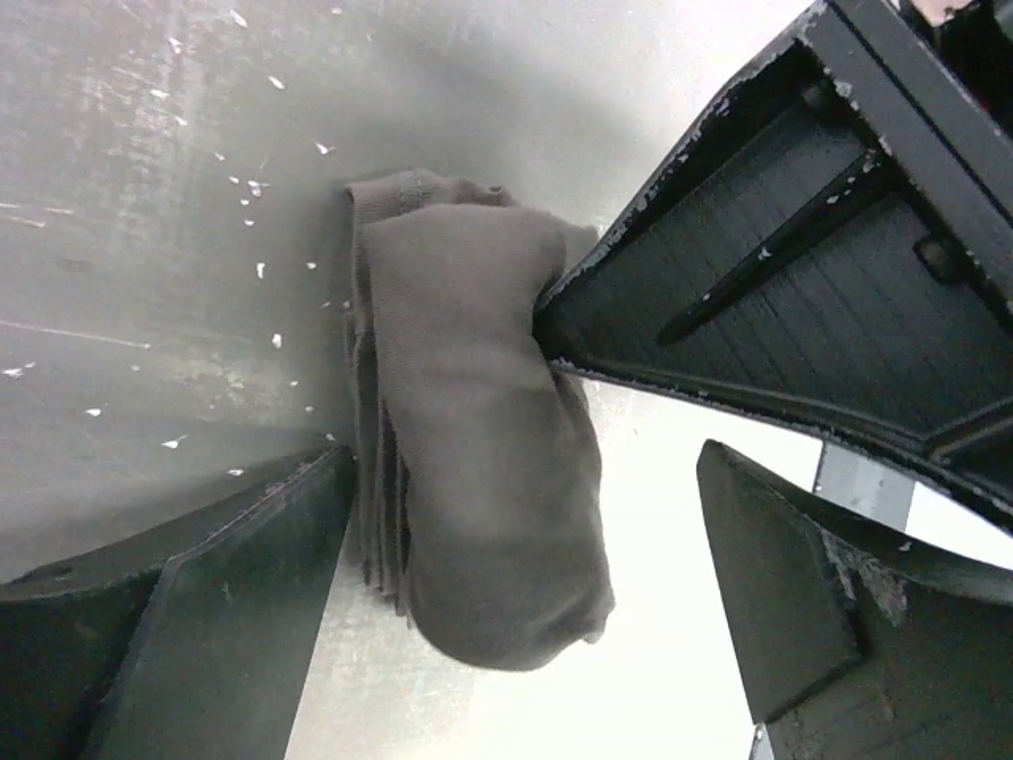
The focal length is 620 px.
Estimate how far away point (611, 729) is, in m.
0.236
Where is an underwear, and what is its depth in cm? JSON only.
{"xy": [477, 477], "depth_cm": 12.2}
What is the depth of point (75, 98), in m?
0.110
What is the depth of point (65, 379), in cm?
11.5
